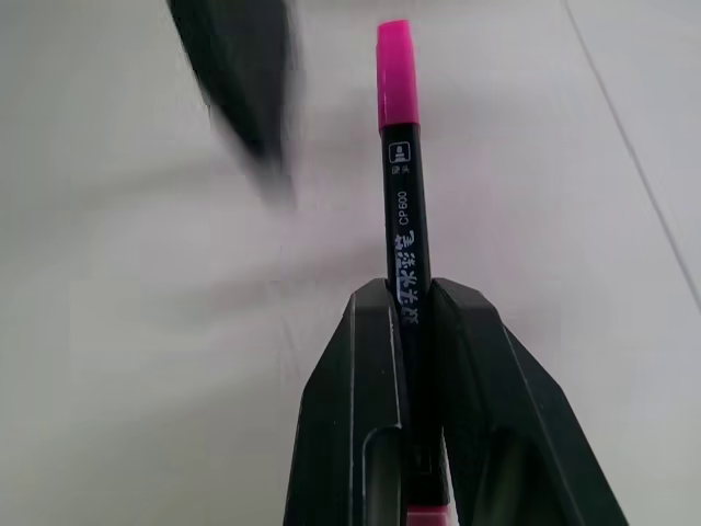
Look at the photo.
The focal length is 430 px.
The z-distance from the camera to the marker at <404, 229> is 9.4 centimeters.
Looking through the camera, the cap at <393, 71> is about 10.6 centimeters away.
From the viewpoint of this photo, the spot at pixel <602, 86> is 24.1 centimeters away.
